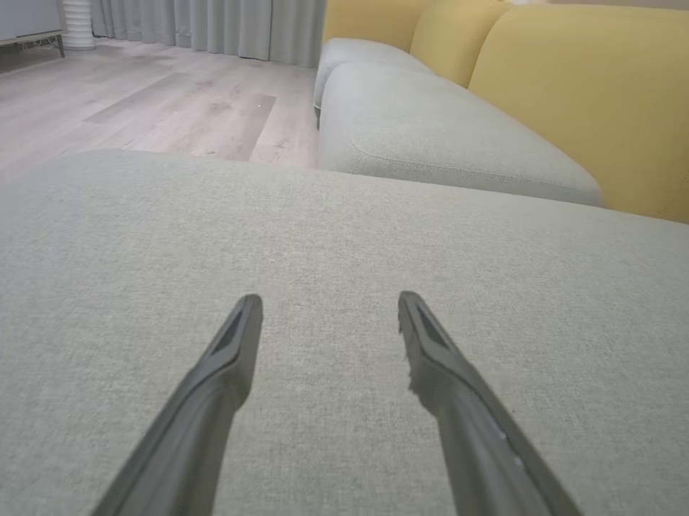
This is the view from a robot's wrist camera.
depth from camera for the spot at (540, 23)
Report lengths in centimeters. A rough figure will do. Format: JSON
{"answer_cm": 113}
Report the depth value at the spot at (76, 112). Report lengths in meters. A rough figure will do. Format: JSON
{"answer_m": 1.51}
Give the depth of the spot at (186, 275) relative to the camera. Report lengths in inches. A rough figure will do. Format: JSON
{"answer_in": 9}
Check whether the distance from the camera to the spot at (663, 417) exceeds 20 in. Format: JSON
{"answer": false}
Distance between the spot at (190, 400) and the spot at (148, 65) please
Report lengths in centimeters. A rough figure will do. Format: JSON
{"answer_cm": 316}
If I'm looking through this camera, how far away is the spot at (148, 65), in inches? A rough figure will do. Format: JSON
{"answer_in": 99}
